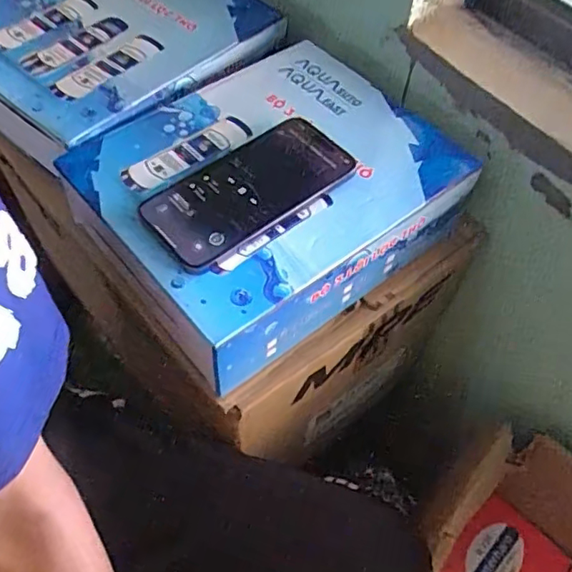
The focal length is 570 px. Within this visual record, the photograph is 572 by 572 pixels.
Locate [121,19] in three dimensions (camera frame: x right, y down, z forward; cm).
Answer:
(-16.3, -26.3, 56.3)

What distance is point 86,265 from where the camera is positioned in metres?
0.507

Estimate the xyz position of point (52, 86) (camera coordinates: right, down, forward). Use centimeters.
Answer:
(-20.6, -17.6, 50.3)

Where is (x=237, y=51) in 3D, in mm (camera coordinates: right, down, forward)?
(-46, -226, 547)

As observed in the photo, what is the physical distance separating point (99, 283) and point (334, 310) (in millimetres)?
208

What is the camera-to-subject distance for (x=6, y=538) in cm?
31.1

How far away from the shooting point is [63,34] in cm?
54.7

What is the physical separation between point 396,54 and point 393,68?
25 millimetres

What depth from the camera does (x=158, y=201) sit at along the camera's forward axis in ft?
1.371

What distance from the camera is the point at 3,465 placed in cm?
29.5

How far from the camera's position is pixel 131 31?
0.551m

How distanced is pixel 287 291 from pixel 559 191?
234 mm

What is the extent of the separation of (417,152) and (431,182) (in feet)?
0.106

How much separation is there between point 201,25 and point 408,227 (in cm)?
30.1

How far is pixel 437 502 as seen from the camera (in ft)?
1.726

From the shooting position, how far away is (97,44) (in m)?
0.540

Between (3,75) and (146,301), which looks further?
(3,75)

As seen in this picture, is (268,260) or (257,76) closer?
(268,260)

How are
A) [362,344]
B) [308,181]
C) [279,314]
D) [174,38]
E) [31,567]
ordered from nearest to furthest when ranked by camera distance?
[31,567]
[279,314]
[308,181]
[362,344]
[174,38]

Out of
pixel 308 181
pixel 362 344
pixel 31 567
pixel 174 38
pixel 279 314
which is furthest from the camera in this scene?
pixel 174 38

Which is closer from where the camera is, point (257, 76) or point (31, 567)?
point (31, 567)

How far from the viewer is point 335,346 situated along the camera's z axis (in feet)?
1.503

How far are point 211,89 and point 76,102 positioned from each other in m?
0.116
